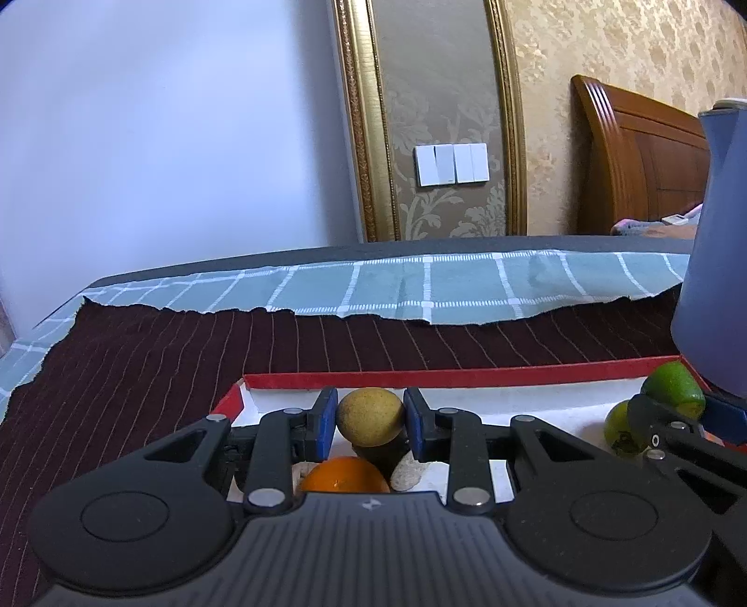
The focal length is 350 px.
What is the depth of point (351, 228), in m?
0.841
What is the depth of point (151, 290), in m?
0.516
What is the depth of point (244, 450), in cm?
9.2
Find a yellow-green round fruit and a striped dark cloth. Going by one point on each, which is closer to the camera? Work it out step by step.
Yellow-green round fruit: at (372, 413), depth ≈ 13.5 cm
Striped dark cloth: at (133, 374), depth ≈ 29.5 cm
Compare the depths: 13.5 < 29.5
Answer: yellow-green round fruit
